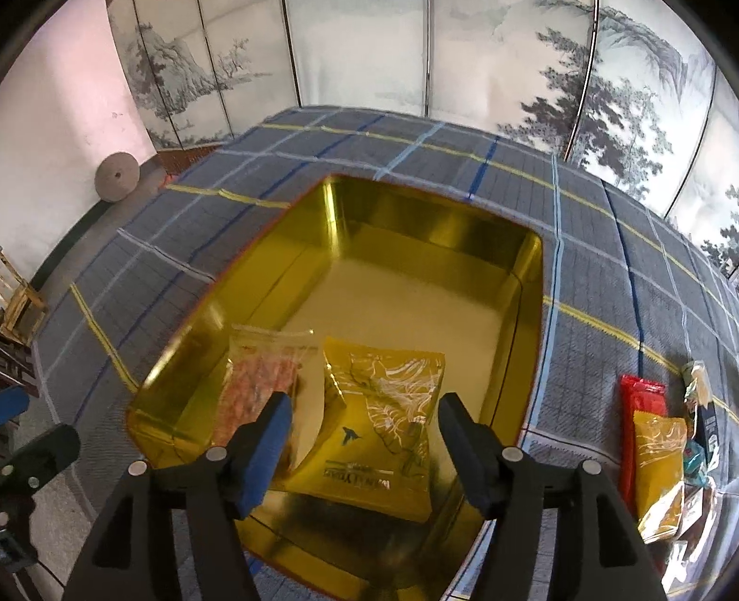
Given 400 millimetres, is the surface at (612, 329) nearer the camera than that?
yes
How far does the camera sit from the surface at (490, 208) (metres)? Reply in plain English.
The range from the camera to the surface at (490, 208) is 0.274 metres.
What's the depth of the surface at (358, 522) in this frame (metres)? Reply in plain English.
The z-distance from the camera to the surface at (358, 522) is 0.119 metres.
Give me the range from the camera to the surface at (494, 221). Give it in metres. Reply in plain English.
The surface at (494, 221) lies at roughly 0.189 metres from the camera.
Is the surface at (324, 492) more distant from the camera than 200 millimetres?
no
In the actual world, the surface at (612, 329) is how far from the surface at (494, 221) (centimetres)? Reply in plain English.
The Euclidean distance from the surface at (612, 329) to the surface at (494, 221) measures 14.2 centimetres.
